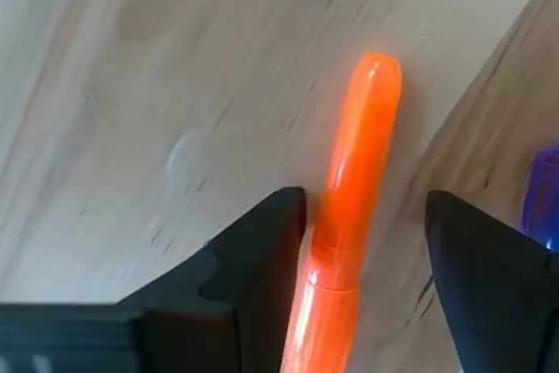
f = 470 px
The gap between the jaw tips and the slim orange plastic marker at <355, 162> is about 2.1 cm.
